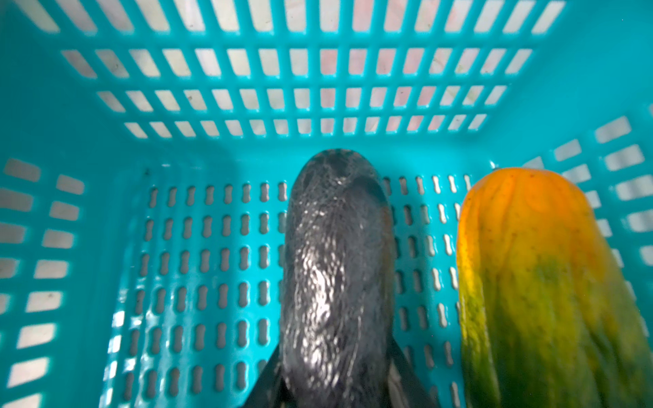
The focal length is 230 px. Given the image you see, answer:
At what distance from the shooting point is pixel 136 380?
0.094 metres

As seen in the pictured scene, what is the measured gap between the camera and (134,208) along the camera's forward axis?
0.363 feet

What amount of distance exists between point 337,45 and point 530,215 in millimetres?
85

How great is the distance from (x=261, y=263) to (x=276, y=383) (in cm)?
5.4

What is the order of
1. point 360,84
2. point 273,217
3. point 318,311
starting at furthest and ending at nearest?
point 273,217
point 360,84
point 318,311

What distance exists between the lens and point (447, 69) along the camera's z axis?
0.089 metres

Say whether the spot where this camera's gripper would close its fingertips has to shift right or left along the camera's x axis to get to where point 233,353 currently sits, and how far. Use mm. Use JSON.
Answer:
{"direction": "left", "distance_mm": 41}

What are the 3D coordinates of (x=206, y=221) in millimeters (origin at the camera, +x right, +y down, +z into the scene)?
(-61, 4, 112)

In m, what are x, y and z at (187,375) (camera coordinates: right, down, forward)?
(-0.060, 0.063, 0.095)

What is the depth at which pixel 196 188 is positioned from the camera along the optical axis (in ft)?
0.377

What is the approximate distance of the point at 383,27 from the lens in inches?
3.01

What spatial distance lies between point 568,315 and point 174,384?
5.50 inches

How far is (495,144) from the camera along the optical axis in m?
0.120

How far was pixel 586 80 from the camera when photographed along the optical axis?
86 millimetres

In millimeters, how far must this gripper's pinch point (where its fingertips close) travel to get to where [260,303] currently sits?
35

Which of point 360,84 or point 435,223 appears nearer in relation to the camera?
point 360,84

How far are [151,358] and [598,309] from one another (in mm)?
157

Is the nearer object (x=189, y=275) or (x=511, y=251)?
(x=511, y=251)

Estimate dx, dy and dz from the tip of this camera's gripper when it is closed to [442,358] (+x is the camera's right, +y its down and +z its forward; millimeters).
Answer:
(50, 9, 7)

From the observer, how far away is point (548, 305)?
66 millimetres

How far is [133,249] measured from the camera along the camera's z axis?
4.18 inches

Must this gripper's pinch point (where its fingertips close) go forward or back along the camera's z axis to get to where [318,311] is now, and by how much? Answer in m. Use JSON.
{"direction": "back", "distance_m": 0.032}

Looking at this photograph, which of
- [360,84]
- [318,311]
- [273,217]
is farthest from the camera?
[273,217]

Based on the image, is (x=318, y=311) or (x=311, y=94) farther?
(x=311, y=94)

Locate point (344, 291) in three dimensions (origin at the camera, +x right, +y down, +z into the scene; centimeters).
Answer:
(0.3, 2.0, 6.3)

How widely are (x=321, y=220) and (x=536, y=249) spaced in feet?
0.222

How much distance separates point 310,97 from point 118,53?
0.213ft
